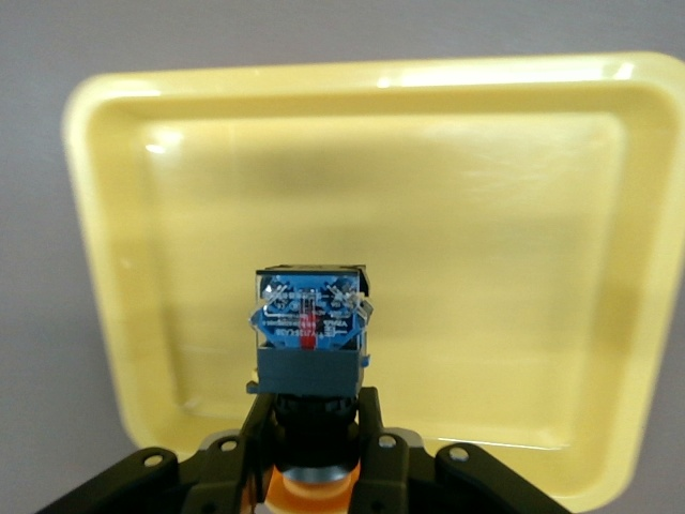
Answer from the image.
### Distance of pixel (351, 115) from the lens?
The camera is 230 millimetres from pixel (351, 115).

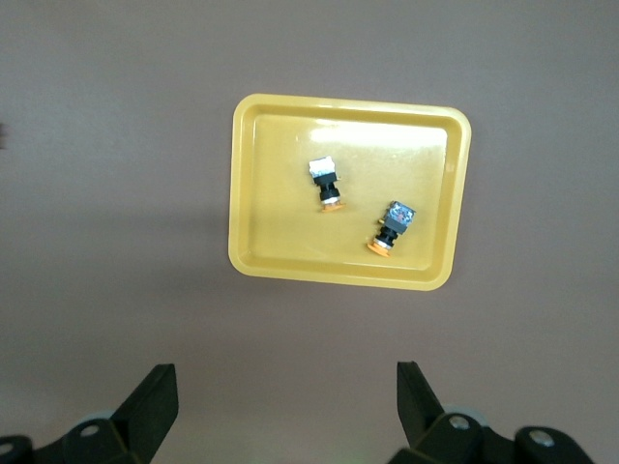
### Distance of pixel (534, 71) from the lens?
The camera is 514 millimetres from pixel (534, 71).

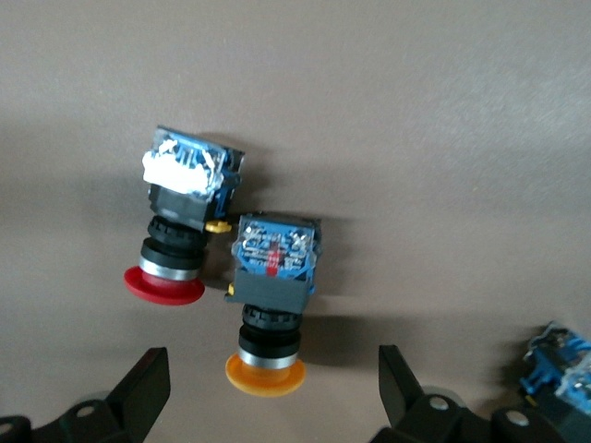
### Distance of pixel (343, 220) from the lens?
The camera is 171 millimetres from pixel (343, 220).

